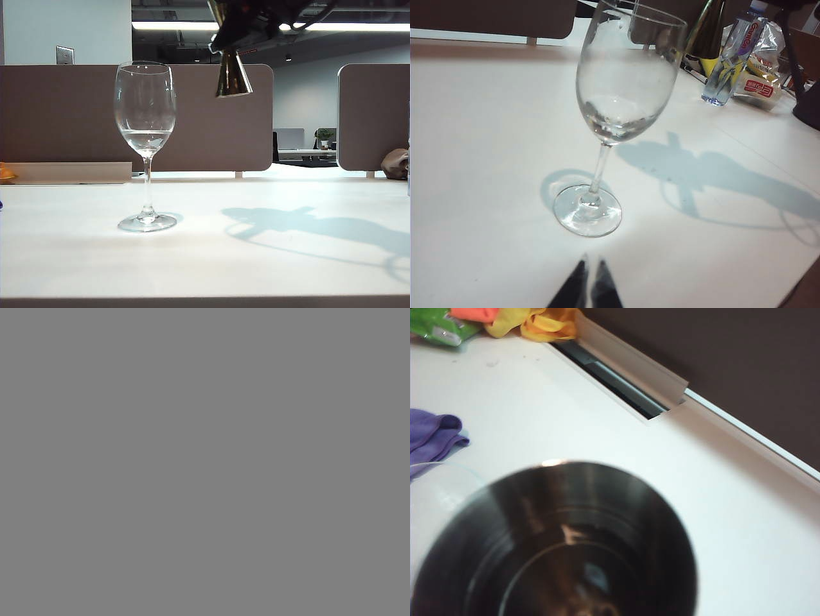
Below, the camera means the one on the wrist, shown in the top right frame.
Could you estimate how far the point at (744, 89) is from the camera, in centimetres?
76.7
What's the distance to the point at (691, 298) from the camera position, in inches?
10.3
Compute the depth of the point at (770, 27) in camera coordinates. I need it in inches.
34.2
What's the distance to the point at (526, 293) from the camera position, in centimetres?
22.6
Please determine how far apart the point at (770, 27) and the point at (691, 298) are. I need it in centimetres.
87.9
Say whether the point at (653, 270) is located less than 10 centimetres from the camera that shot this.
no
